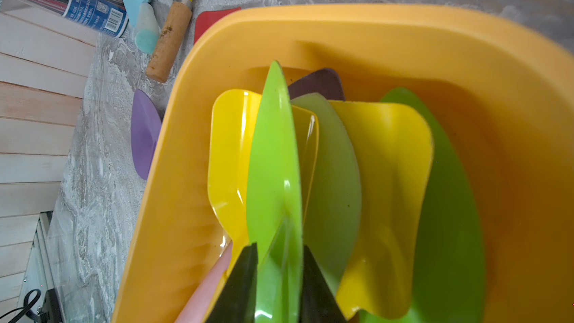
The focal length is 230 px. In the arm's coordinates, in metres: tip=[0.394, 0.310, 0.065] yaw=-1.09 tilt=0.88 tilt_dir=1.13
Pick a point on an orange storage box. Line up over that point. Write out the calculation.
Orange storage box: pixel (524, 108)
Going straight down, the gripper lands at: (328, 234)
Offset right in the image ≈ 0.077 m
Offset up in the image ≈ 0.047 m
Image right, in the arm's axes = (cos(yaw), sin(yaw)) = (cos(-1.09), sin(-1.09)) = (0.462, -0.887)
Image up, in the arm's axes = (-sin(yaw), cos(yaw)) = (0.887, 0.462)
Move = offset right × image right + offset up × image up = 0.077 × (0.462, -0.887) + 0.047 × (0.887, 0.462) = (0.077, -0.047) m
New position = tip + move = (0.394, 0.310) + (0.077, -0.047) = (0.471, 0.263) m
Distance to move = √(0.077² + (-0.047)²) = 0.090 m
Lined up before moving (within 0.02 m)? 0.090 ≥ 0.02, so no
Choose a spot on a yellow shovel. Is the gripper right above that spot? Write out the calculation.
Yellow shovel: pixel (180, 18)
Going straight down, the gripper lands at: (328, 234)
Offset right in the image ≈ -0.150 m
Offset up in the image ≈ 0.183 m
Image right, in the arm's axes = (cos(yaw), sin(yaw)) = (cos(-1.09), sin(-1.09)) = (0.462, -0.887)
Image up, in the arm's axes = (-sin(yaw), cos(yaw)) = (0.887, 0.462)
Move = offset right × image right + offset up × image up = -0.150 × (0.462, -0.887) + 0.183 × (0.887, 0.462) = (0.093, 0.218) m
New position = tip + move = (0.394, 0.310) + (0.093, 0.218) = (0.487, 0.528) m
Distance to move = √(0.093² + 0.218²) = 0.237 m
Lined up (within 0.02 m)? 0.237 ≥ 0.02, so no
